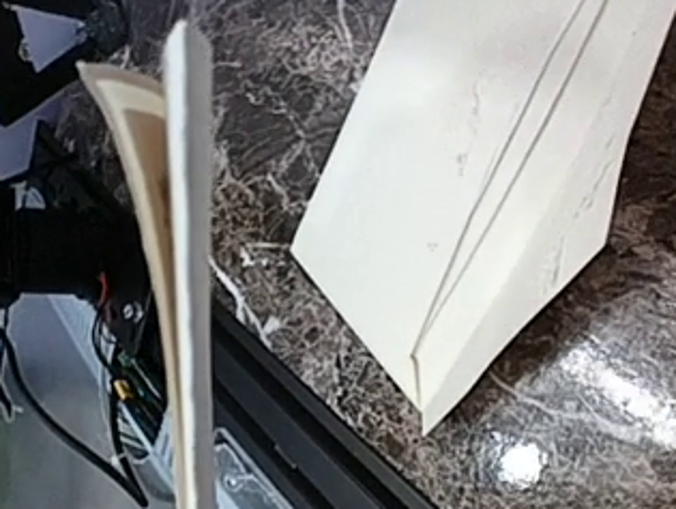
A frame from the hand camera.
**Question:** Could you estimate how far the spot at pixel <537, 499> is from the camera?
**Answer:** The spot at pixel <537, 499> is at a depth of 24.8 cm.

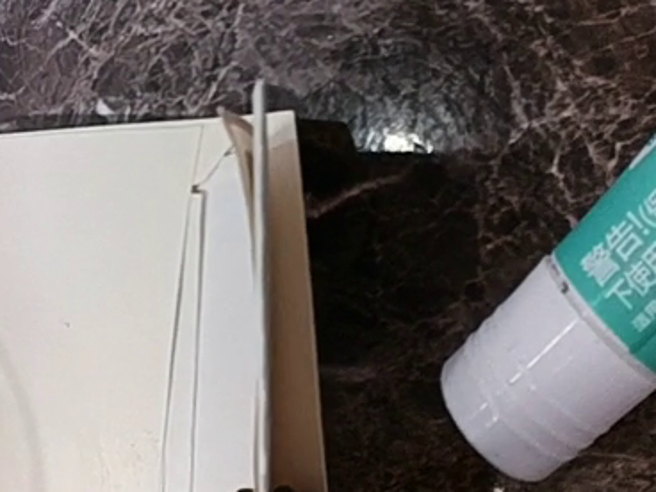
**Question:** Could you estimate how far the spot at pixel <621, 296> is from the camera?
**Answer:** The spot at pixel <621, 296> is at a depth of 6.5 cm.

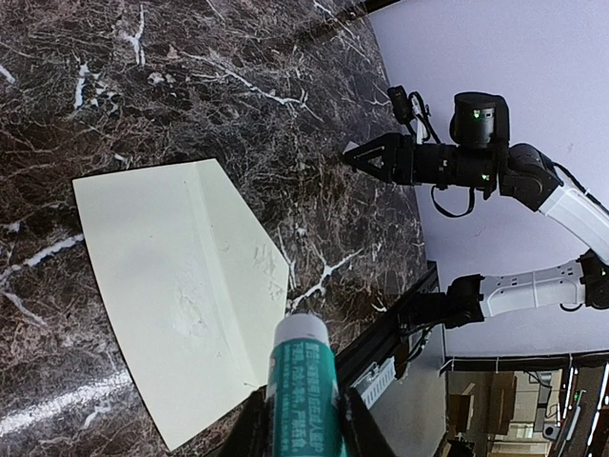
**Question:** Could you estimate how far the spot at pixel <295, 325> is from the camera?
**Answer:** The spot at pixel <295, 325> is at a depth of 11.4 cm.

